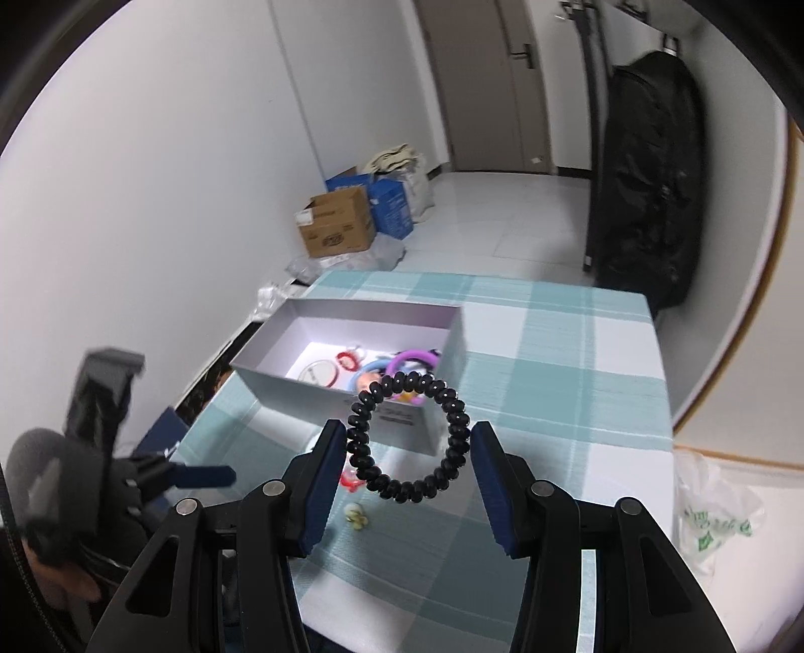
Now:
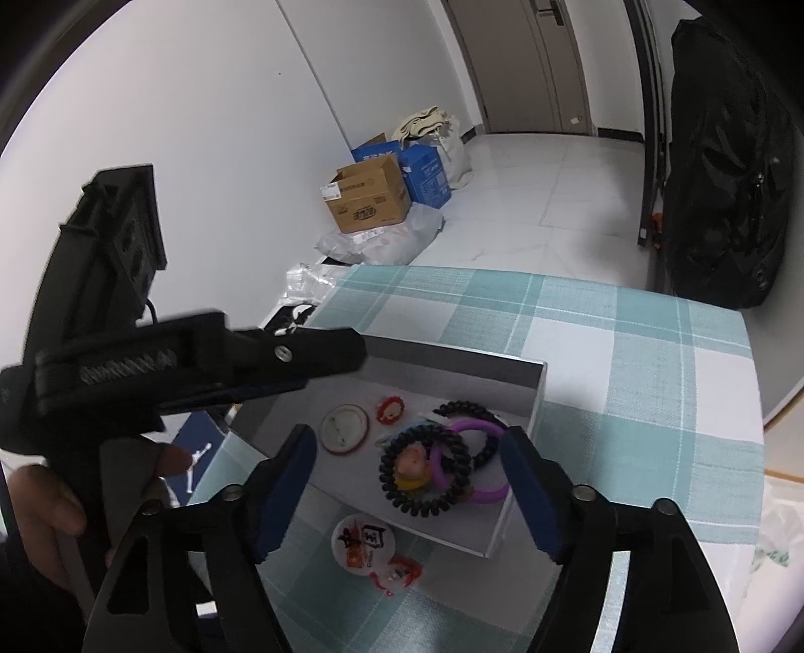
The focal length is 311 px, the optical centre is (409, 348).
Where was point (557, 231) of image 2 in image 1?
[508, 261]
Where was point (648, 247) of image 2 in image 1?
[593, 274]
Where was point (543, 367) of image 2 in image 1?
[458, 308]
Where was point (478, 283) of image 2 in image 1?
[424, 281]
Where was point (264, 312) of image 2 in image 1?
[236, 324]
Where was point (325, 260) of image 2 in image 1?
[294, 282]
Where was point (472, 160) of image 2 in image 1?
[435, 196]
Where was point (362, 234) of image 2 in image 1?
[329, 259]
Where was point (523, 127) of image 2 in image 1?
[487, 166]
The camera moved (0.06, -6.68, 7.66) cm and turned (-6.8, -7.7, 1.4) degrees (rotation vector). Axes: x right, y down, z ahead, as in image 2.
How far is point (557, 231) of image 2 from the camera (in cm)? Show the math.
Match in image 1: (508, 261)
Lens distortion: too large to triangulate
Depth ≈ 96.1 cm
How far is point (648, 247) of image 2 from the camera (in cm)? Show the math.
Match in image 1: (593, 274)
Lens distortion: too large to triangulate
Depth ≈ 76.2 cm
